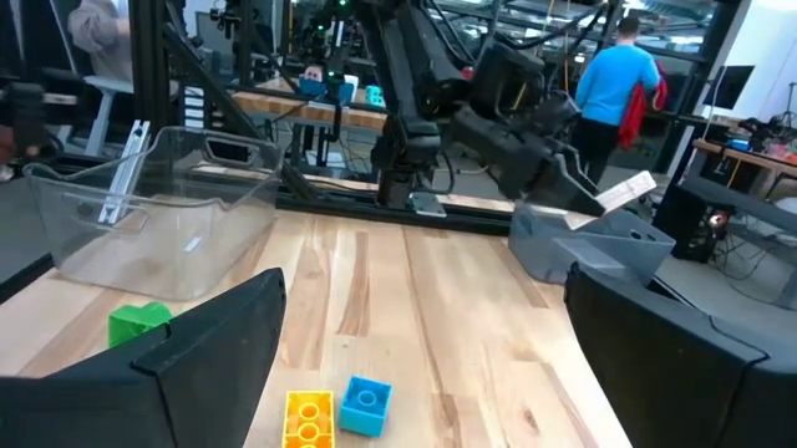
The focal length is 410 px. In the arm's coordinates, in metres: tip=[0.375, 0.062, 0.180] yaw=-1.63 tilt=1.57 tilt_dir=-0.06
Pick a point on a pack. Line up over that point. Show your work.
Pack: at (625, 191)
Where the gripper would land: below the picture
Error right in the picture ≈ 0.253 m
Error up in the picture ≈ 0.342 m
Picture right, in the arm's axes = (cos(yaw), sin(yaw)) = (cos(-1.63), sin(-1.63)) = (-0.059, -0.998)
Picture up, in the arm's axes = (-sin(yaw), cos(yaw)) = (0.998, -0.059)
Move = error right × picture right + error up × picture up = 0.253 × (-0.059, -0.998) + 0.342 × (0.998, -0.059) = (0.326, -0.273) m
Target = tip + move = (0.375, 0.062) + (0.326, -0.273) = (0.701, -0.211) m
Distance to move = √(0.326² + (-0.273)²) = 0.425 m
Lined up already (within 0.02 m)? 0.425 ≥ 0.02, so no
